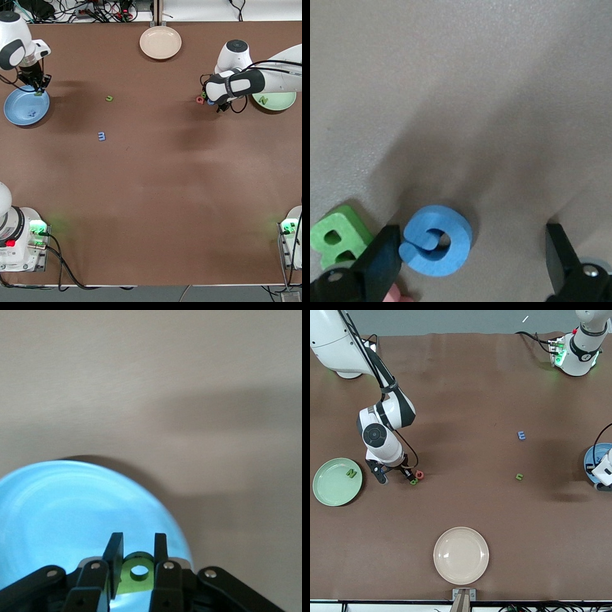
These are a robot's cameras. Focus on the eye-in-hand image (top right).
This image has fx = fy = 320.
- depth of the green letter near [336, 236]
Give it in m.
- The green letter near [336, 236] sits about 0.145 m away.
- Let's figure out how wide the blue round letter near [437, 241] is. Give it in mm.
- Close to 30 mm.
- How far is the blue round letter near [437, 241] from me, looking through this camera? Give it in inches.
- It's roughly 5.6 in from the lens.
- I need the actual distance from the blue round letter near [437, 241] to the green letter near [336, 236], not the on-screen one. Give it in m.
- 0.048 m
